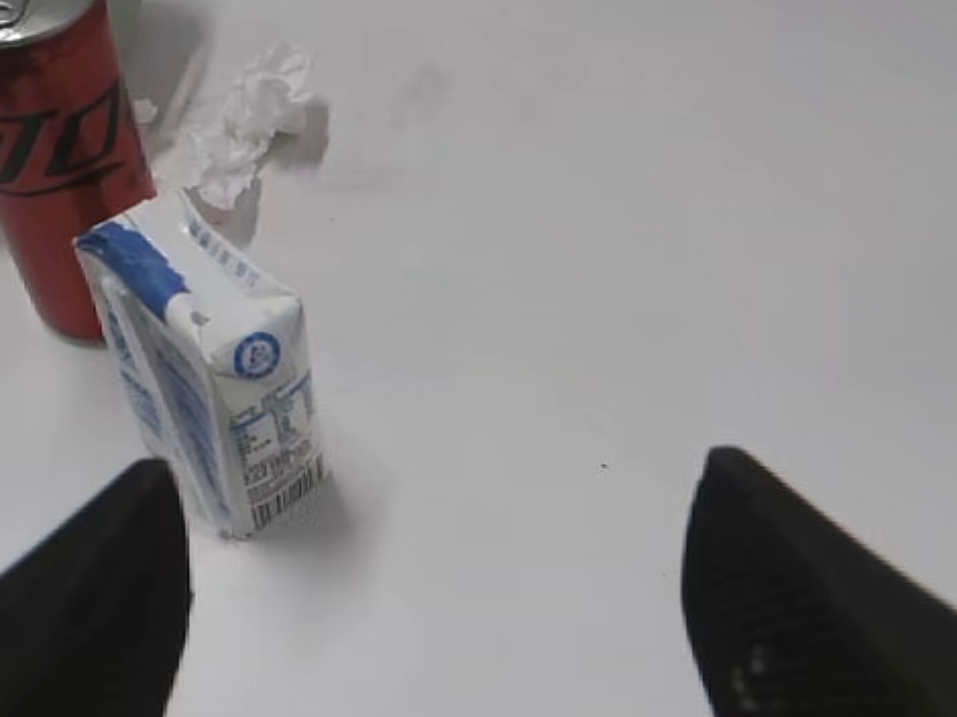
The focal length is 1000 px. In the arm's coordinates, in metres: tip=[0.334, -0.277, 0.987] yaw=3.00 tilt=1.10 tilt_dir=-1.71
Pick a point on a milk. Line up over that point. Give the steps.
Milk: pixel (208, 367)
Going straight down, the gripper lands: below the image
Error right in the image ≈ -0.059 m
Error up in the image ≈ 0.101 m
Image right, in the arm's axes = (cos(yaw), sin(yaw)) = (cos(3.00), sin(3.00)) = (-0.990, 0.141)
Image up, in the arm's axes = (-sin(yaw), cos(yaw)) = (-0.141, -0.990)
Move = error right × image right + error up × image up = -0.059 × (-0.990, 0.141) + 0.101 × (-0.141, -0.990) = (0.044, -0.108) m
Goal = tip + move = (0.334, -0.277) + (0.044, -0.108) = (0.378, -0.385) m
Length of the move = √(0.044² + (-0.108)²) = 0.117 m
Already lined up (within 0.02 m)? 0.117 ≥ 0.02, so no
